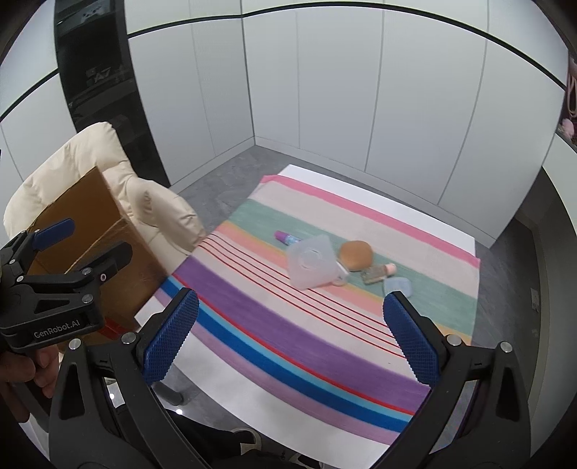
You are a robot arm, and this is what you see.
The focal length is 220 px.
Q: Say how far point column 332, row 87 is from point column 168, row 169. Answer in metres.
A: about 1.042 metres
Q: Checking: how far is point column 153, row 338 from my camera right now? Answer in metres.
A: about 0.064 metres
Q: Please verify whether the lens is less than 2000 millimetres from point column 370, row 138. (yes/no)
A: yes
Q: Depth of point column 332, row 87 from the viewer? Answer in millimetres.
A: about 991 millimetres
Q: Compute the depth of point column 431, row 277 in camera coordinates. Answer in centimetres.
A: about 35.4 centimetres
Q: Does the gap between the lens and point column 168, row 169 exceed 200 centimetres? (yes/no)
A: no
